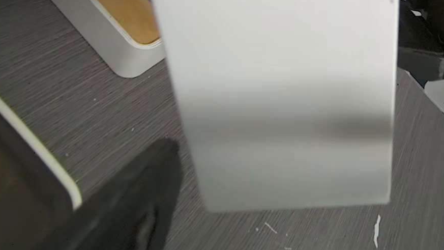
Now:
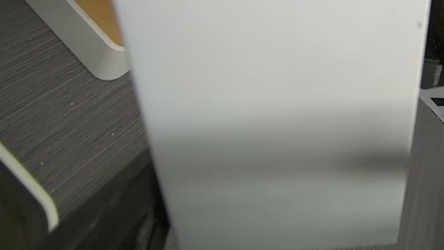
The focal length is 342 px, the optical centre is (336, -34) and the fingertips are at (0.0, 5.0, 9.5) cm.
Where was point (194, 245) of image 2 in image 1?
[214, 198]
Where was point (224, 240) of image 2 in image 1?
[238, 194]
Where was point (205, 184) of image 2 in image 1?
[224, 142]
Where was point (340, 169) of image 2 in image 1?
[328, 133]
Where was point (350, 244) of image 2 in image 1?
[343, 203]
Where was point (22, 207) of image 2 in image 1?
[50, 192]
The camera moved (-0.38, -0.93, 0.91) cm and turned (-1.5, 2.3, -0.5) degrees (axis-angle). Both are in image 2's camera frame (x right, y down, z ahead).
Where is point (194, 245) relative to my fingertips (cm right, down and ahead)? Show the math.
Same point in image 1: (214, 198)
Lens distortion: small
Corrected for the turn = (214, 198) rotated by (1.5, -2.3, 0.5) degrees = (199, 187)
Disparity in y = 187 − 245 = -58 px
Pixels from centre = 187 − (-34) = 221 px
Depth = (focal length × move down − pixels from centre × move ahead) / disparity = (342 × (-0.93) − 221 × 0.91) / (-58) = (-318.06 − 201.11) / (-58) = -519.17 / (-58) = 9.0 cm
Right of the camera ≈ -3.7 cm
Down from the camera ≈ 6.8 cm
Offset = (right, down, depth) − fingertips = (-3.7, 6.8, 9.0) − (0.0, 5.0, 9.5) = (-3.7, 1.8, -0.5) cm
Between the fingers? maybe
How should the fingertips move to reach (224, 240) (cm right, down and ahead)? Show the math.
Same point in image 1: (238, 194)
Lens distortion: small
Corrected for the turn = (238, 194) rotated by (1.5, -2.3, 0.5) degrees = (223, 183)
Disparity in y = 183 − 240 = -57 px
Pixels from centre = 183 − (-34) = 217 px
Depth = (focal length × move down − pixels from centre × move ahead) / disparity = (342 × (-0.93) − 217 × 0.91) / (-57) = (-318.06 − 197.47) / (-57) = -515.53 / (-57) = 9.0 cm
Right of the camera ≈ -3.0 cm
Down from the camera ≈ 6.8 cm
Offset = (right, down, depth) − fingertips = (-3.0, 6.8, 9.0) − (0.0, 5.0, 9.5) = (-3.0, 1.8, -0.5) cm
Between the fingers? maybe
